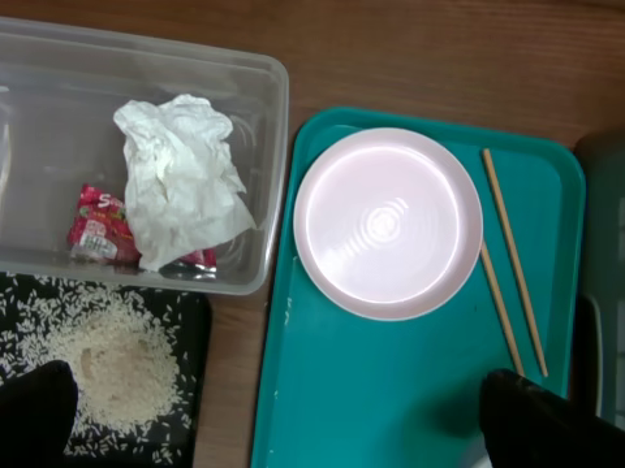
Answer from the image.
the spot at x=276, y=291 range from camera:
40.9 cm
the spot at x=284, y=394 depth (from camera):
40.9 cm
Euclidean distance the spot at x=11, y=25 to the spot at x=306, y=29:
26.7 cm
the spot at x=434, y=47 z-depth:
45.7 cm
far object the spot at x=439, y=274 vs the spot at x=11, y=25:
The spot at x=439, y=274
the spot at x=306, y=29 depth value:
43.9 cm
